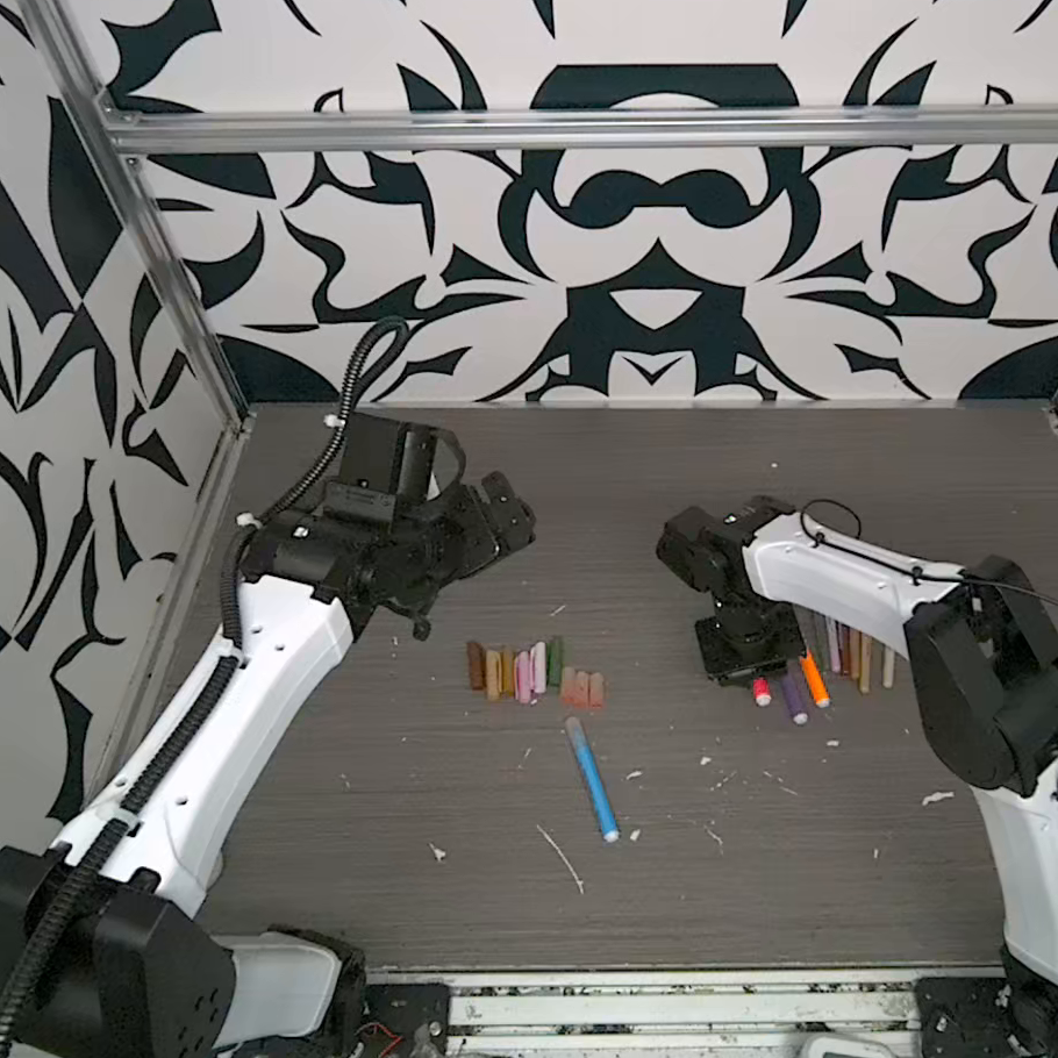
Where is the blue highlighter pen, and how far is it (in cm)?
(579, 742), 90.6 cm
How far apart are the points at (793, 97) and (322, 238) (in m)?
0.573
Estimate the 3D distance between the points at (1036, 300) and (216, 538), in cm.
110.1
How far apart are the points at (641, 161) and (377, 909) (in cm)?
83.0
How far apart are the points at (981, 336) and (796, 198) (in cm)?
34.5
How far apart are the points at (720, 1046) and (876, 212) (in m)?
0.893
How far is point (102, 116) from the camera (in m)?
0.921
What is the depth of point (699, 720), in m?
0.930
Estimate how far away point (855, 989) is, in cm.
78.3
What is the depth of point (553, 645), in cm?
99.2
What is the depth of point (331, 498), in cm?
60.3
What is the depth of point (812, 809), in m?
0.889
